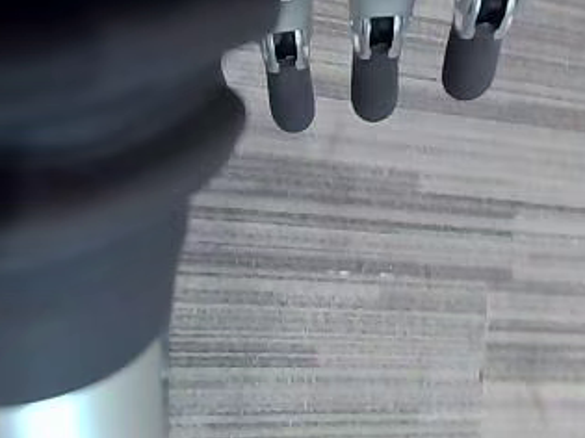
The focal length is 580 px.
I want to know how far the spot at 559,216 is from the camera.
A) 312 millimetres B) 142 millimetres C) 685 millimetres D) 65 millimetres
C

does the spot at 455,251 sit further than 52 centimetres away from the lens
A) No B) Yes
B

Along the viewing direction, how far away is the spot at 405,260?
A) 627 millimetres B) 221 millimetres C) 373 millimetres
A

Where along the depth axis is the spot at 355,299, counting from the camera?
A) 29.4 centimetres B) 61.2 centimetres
B

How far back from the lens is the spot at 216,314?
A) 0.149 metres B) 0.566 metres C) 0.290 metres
B

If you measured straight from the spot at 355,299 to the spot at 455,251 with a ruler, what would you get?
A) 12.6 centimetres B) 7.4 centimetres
A

